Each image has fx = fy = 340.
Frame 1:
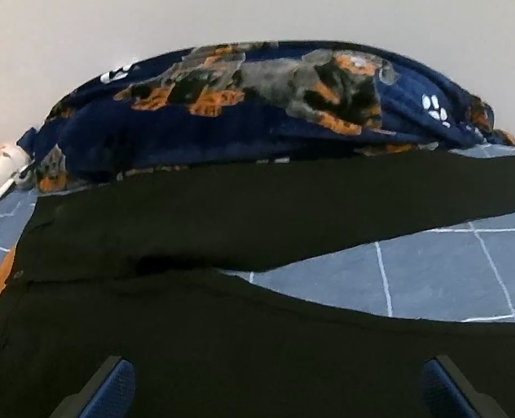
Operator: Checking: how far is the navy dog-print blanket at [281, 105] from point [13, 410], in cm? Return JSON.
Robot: {"estimate_cm": 45.2}
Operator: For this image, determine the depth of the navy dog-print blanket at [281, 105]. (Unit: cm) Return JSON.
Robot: {"estimate_cm": 43.7}
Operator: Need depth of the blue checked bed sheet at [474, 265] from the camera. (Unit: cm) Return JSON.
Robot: {"estimate_cm": 28.1}
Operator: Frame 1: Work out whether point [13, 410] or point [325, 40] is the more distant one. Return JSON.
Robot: {"estimate": "point [325, 40]"}
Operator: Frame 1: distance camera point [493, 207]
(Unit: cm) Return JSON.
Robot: {"estimate_cm": 35.2}
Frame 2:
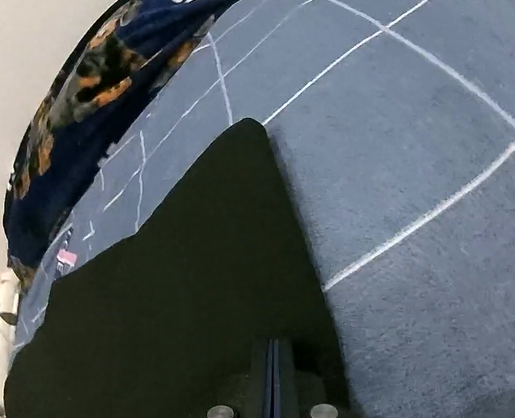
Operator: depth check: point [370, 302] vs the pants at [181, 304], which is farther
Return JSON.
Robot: {"estimate": "pants at [181, 304]"}
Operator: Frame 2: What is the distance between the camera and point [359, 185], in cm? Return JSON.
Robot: {"estimate_cm": 13.3}
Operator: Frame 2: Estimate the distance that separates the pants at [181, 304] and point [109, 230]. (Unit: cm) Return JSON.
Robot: {"estimate_cm": 20.4}
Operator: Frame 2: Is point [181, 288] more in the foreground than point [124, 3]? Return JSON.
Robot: {"estimate": true}
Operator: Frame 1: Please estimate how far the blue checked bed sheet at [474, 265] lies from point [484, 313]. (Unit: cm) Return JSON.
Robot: {"estimate_cm": 6.0}
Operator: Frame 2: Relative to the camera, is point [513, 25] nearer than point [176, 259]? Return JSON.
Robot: {"estimate": true}
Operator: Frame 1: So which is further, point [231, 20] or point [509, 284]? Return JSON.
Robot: {"estimate": "point [231, 20]"}
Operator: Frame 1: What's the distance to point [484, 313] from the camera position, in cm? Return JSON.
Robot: {"estimate_cm": 23.4}
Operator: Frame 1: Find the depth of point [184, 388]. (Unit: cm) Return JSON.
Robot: {"estimate_cm": 21.2}
